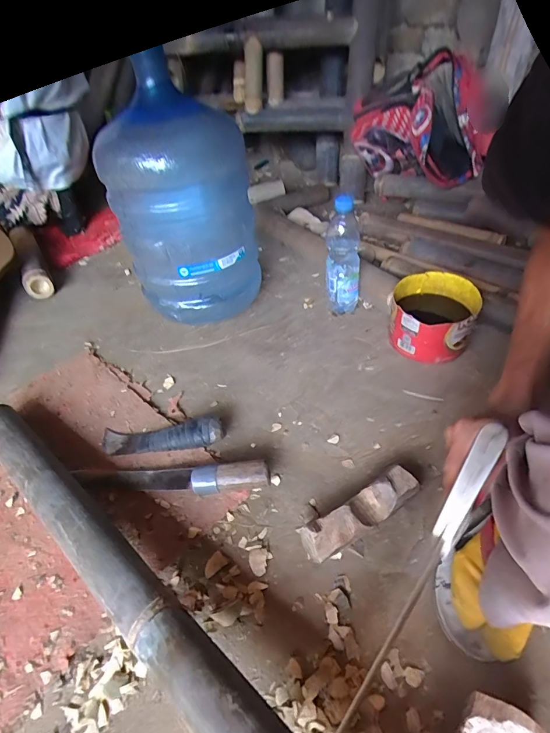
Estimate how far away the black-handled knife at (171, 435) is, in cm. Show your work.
Opposite edges: (102, 446), (223, 429)
Real size parallel to the image plane ~ 19.5 cm
Size in the image = sqrt((223 - 102)**2 + (446 - 429)**2) = 122 px
Focal length ~ 400 px
Distance from the camera = focal length * real size / size in the image = 400 * 19.5 / 122 = 63.9 cm
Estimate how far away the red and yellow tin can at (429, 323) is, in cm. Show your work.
Opposite edges: (388, 305), (482, 305)
Real size parallel to the image plane ~ 17.9 cm
Size in the image = 482 - 388 = 94 px
Distance from the camera = focal length * real size / size in the image = 400 * 17.9 / 94 = 76.2 cm
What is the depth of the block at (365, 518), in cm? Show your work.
Opposite edges: (305, 551), (416, 478)
Real size parallel to the image plane ~ 17.3 cm
Size in the image = sqrt((416 - 305)**2 + (551 - 478)**2) = 133 px
Distance from the camera = focal length * real size / size in the image = 400 * 17.3 / 133 = 52.0 cm
